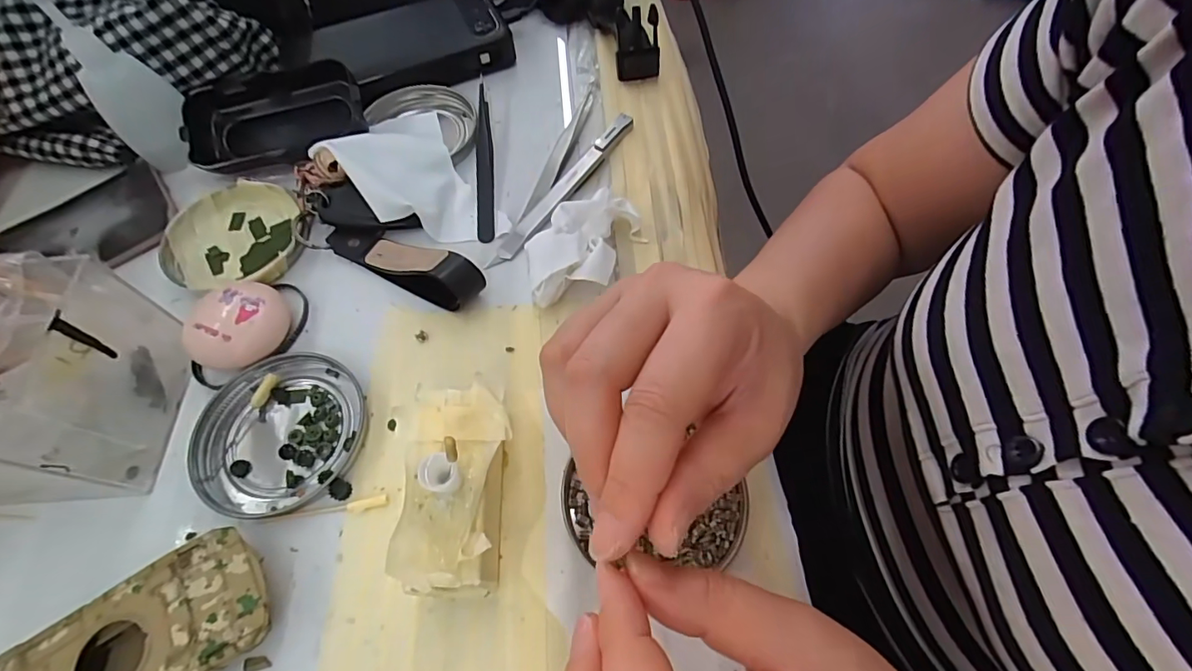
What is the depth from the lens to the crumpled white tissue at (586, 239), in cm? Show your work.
Opposite edges: (527, 262), (640, 221)
True span across the view ≈ 6.7 cm
Span in pixels = √((640 − 527)² + (262 − 221)²) = 120 px
Focal length ≈ 500 px
Depth = focal length × true span ÷ span in pixels = 500 × 6.7 ÷ 120 = 27.9 cm
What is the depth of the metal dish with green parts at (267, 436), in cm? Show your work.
Opposite edges: (191, 435), (365, 435)
True span across the view ≈ 8.4 cm
Span in pixels = 365 − 191 = 174 px
Depth = focal length × true span ÷ span in pixels = 500 × 8.4 ÷ 174 = 24.1 cm
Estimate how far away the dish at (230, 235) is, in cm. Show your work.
Opposite edges: (159, 247), (303, 247)
True span across the view ≈ 8.6 cm
Span in pixels = 303 − 159 = 144 px
Depth = focal length × true span ÷ span in pixels = 500 × 8.6 ÷ 144 = 29.9 cm
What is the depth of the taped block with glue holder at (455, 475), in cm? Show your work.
Opposite edges: (458, 388), (439, 594)
True span across the view ≈ 8.7 cm
Span in pixels = √((458 − 439)² + (594 − 388)²) = 207 px
Depth = focal length × true span ÷ span in pixels = 500 × 8.7 ÷ 207 = 21.0 cm
